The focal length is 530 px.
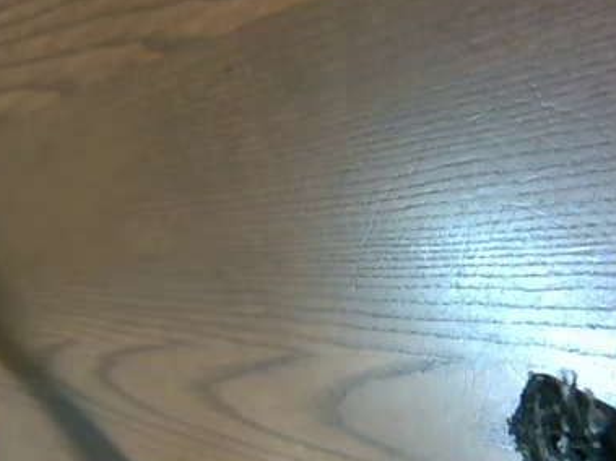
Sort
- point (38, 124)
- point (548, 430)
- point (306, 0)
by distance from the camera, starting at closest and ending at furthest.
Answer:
point (548, 430) → point (306, 0) → point (38, 124)

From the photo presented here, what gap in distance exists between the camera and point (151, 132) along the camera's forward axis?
293 millimetres

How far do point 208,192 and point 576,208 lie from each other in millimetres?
175

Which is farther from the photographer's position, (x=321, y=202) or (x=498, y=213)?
(x=321, y=202)

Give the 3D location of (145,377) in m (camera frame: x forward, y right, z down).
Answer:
(0.390, -0.125, 0.113)

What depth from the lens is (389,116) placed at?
23.3 centimetres

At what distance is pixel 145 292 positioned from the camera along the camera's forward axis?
1.150ft

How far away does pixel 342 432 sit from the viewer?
32.1cm

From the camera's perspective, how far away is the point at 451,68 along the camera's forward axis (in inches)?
8.49

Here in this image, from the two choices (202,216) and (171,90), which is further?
(202,216)

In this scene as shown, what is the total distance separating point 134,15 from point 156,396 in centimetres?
27.5

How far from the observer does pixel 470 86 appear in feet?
0.706

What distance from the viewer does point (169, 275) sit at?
1.091 ft

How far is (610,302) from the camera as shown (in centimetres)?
22.5

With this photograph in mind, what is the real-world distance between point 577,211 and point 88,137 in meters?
0.264

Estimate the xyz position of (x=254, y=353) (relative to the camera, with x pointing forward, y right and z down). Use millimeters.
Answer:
(326, -34, 77)

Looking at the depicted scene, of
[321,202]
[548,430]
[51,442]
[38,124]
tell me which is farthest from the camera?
[51,442]

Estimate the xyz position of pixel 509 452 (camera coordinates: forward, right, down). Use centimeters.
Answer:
(27.4, 9.9, 11.1)

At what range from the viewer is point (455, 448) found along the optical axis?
11.33 inches

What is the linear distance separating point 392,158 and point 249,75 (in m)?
0.079

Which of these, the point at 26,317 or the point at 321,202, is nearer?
the point at 321,202

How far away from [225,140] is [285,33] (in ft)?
0.210

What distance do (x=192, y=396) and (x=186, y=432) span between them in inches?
1.72
